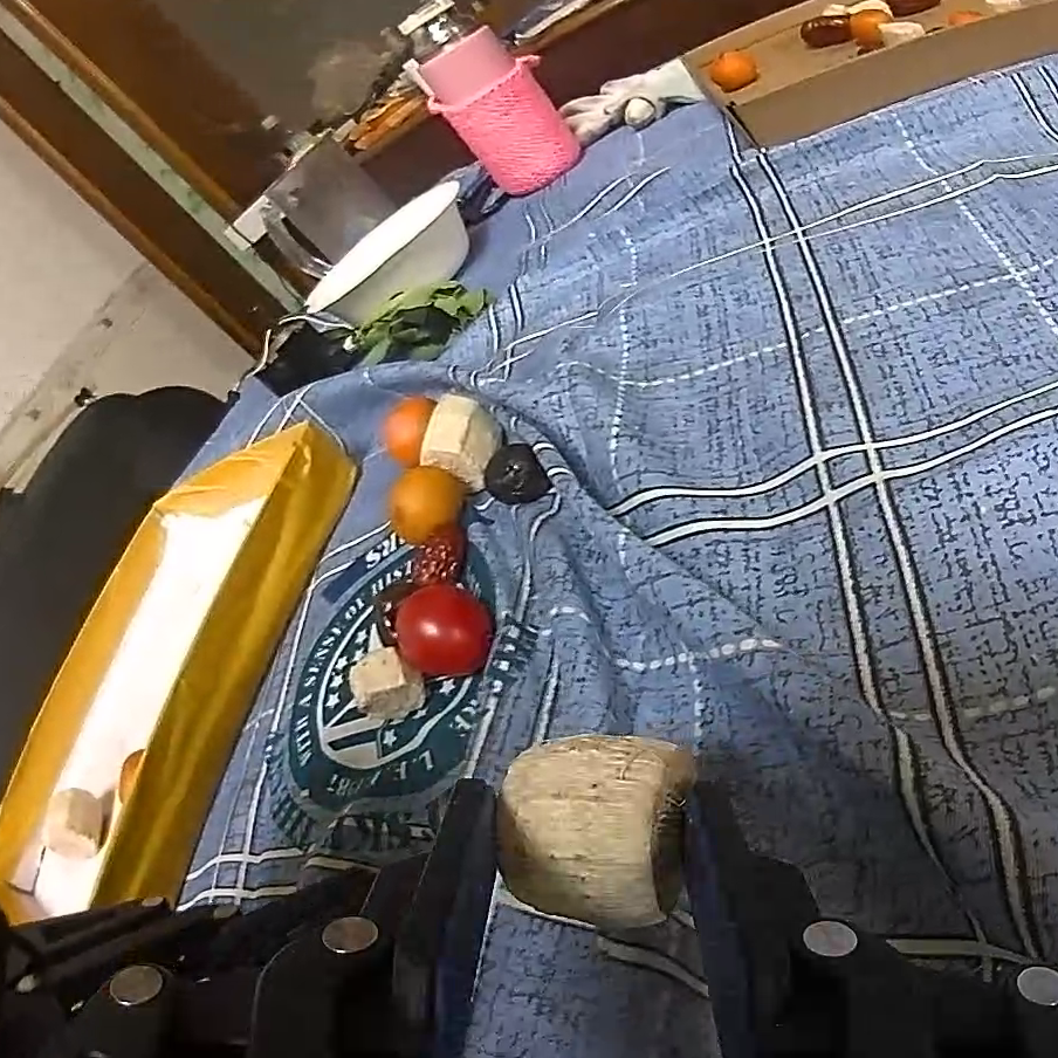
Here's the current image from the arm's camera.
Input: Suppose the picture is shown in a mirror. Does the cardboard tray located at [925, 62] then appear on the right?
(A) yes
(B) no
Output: (B)
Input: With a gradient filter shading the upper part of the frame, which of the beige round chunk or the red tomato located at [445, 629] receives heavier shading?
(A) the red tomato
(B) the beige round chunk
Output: (A)
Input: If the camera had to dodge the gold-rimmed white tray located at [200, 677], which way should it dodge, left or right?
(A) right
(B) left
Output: (A)
